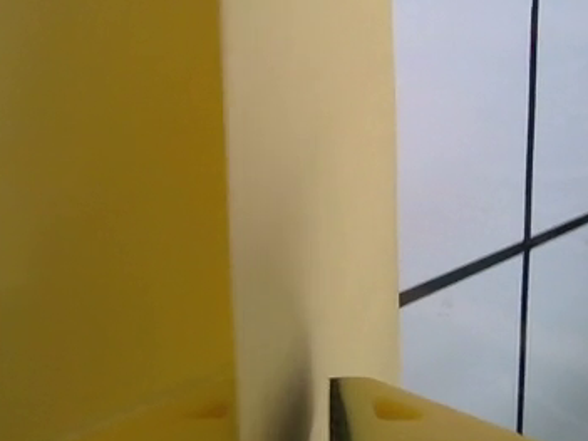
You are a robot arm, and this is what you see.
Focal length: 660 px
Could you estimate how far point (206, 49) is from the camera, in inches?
Maybe 4.3 in.
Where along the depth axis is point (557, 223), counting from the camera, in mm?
Maybe 209 mm.
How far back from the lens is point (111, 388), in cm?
It's roughly 10.9 cm from the lens.
